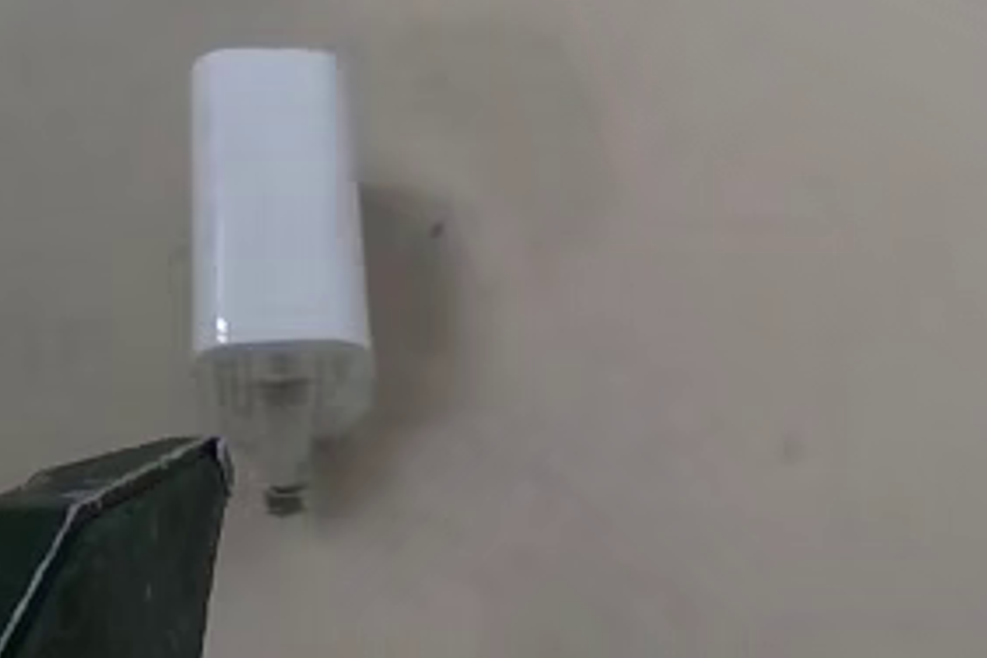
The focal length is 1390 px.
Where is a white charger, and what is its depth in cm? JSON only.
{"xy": [285, 341], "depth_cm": 16.7}
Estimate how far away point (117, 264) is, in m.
0.205
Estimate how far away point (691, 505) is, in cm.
20.9
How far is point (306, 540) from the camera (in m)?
0.195
